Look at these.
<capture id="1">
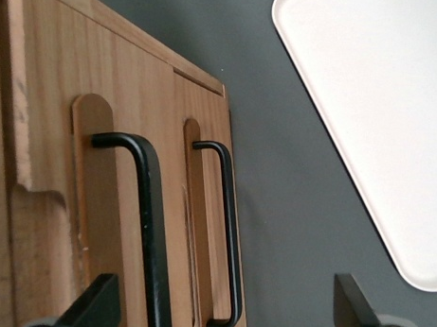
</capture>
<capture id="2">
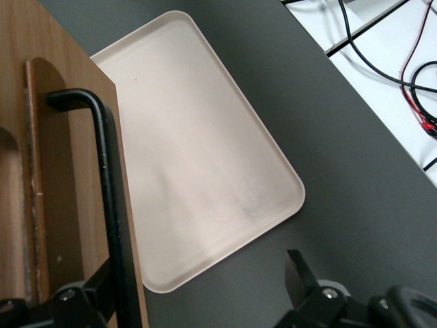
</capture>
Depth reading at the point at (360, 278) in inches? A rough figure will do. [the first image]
16 inches.
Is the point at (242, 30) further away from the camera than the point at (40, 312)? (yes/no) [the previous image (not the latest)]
Yes.
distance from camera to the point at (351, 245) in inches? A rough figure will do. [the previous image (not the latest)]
16 inches.
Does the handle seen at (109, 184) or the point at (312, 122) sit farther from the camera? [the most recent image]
The point at (312, 122).
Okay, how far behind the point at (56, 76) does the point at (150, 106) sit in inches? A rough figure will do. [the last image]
10 inches.
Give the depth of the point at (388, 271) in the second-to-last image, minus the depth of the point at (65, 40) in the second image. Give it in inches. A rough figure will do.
8 inches.
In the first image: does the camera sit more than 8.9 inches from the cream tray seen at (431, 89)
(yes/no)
Yes.
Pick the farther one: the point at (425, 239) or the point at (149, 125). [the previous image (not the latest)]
The point at (425, 239).
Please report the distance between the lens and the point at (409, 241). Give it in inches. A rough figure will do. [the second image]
15 inches.
